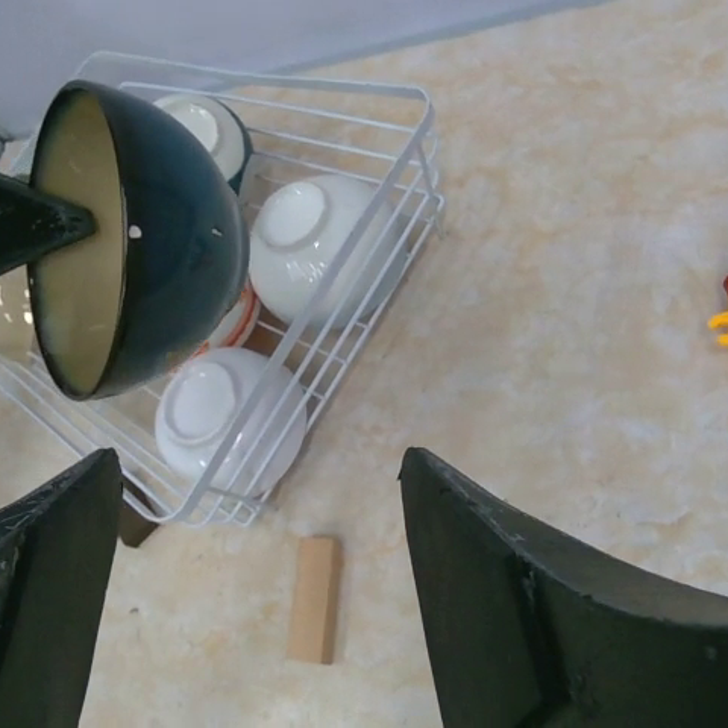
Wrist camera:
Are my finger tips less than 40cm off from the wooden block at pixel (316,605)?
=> Yep.
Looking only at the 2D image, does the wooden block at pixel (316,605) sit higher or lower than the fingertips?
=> Lower.
